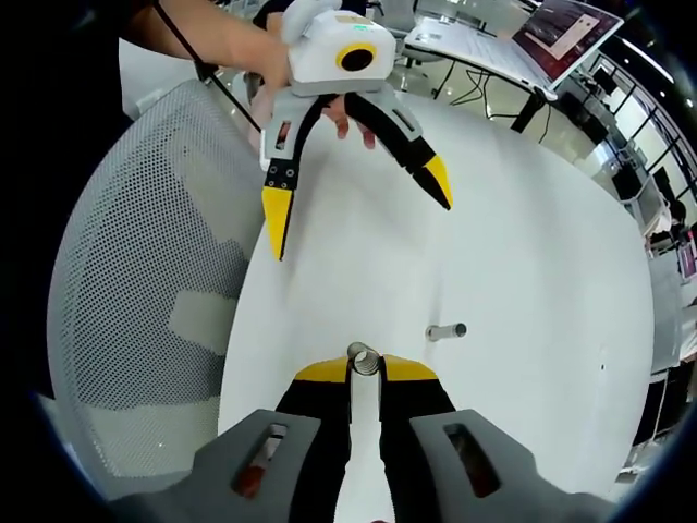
The real-world distance between point (326, 277) and point (309, 335) is approximately 59 mm.
Measured point to point, point (229, 343) and point (447, 308) are 225 mm apart.
From point (514, 129) to point (258, 215) it is 637 mm.
Of point (309, 335) and point (514, 129), the camera is closer to point (309, 335).
The camera sees point (229, 343) at a depth of 194 mm.
From the viewpoint of this photo, point (447, 308) is 223 mm away.
The picture puts point (326, 277) at a depth of 225 mm.
